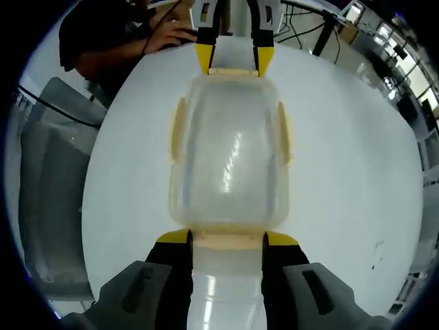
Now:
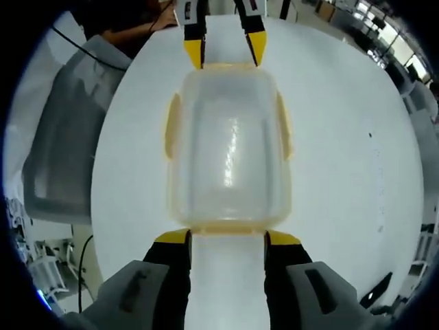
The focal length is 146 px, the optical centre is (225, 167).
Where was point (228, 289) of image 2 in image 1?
out of view
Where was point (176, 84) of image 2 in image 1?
[155, 221]
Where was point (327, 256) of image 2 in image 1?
out of view
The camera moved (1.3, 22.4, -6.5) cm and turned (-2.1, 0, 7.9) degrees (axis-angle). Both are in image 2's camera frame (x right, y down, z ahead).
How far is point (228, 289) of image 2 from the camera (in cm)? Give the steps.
Match in image 1: out of view, so can't triangulate
Depth ≈ 15.4 cm
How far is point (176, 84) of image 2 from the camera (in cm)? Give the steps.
Match in image 1: (155, 221)
Lens distortion: too large to triangulate
Depth ≈ 22.3 cm
